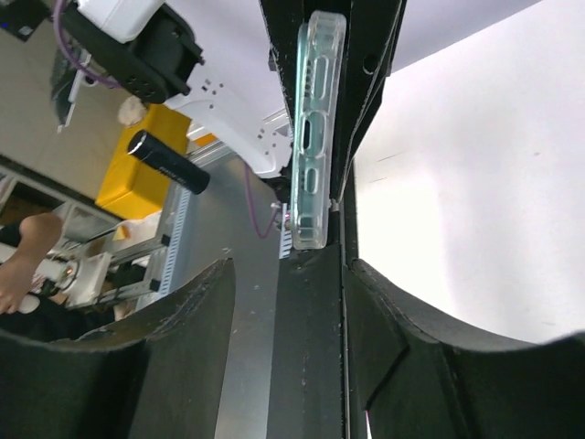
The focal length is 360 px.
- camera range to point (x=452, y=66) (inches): 25
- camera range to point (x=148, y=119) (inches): 97
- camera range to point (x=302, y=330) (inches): 23
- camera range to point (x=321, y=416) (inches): 19
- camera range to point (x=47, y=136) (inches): 90
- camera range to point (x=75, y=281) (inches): 38
